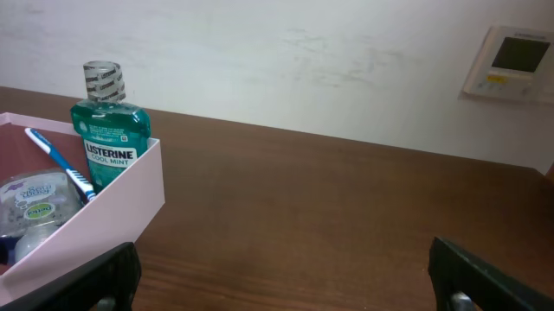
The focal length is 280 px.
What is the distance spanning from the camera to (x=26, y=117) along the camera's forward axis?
12.97 inches

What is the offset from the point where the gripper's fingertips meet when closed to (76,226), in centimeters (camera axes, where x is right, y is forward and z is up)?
(-14.8, 11.3, -1.9)

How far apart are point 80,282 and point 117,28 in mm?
626

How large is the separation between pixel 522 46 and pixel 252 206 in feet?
1.737

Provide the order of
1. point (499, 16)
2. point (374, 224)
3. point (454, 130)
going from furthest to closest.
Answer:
point (454, 130) > point (499, 16) > point (374, 224)

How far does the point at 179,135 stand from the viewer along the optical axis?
540 mm

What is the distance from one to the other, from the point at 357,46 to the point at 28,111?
0.654 meters

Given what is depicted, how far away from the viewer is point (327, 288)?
28.7cm

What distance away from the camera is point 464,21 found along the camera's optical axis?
1.627 ft

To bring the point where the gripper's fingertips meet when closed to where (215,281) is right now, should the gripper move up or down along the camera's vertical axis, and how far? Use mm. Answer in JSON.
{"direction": "down", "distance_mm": 91}

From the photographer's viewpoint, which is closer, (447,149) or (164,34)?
(164,34)

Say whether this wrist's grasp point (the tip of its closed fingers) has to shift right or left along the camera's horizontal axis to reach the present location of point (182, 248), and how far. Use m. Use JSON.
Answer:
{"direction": "left", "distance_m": 0.101}

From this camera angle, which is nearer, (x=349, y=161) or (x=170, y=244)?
(x=170, y=244)

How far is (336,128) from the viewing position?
0.617m

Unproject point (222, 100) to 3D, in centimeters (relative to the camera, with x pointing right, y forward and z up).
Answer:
(-11.2, 61.1, 11.7)

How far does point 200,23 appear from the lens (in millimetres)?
540

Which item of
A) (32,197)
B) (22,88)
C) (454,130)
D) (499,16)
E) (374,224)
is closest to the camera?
(32,197)

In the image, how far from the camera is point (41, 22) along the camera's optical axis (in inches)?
22.27

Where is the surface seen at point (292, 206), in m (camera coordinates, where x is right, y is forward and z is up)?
(0.025, 0.395, -0.072)

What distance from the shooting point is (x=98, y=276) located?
7.4 cm

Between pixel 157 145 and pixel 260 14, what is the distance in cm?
33.9

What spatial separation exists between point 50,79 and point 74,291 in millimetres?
746

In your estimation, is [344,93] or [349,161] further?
[344,93]

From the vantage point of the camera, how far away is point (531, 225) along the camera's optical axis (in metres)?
0.426

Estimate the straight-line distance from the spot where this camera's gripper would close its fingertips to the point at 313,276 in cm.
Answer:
22.7

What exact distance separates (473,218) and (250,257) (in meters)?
0.350

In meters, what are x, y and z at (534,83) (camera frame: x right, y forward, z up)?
(0.472, 0.505, 0.130)
